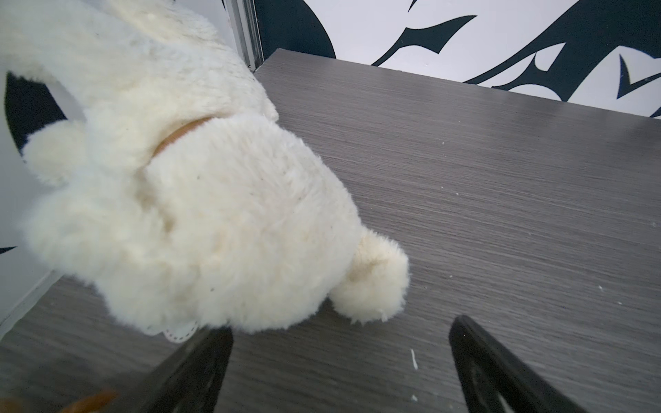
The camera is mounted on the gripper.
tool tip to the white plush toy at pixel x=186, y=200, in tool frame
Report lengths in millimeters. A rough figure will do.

left: 55, up: 50 and forward: 13

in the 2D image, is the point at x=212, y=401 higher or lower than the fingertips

lower

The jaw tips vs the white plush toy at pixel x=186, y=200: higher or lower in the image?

lower

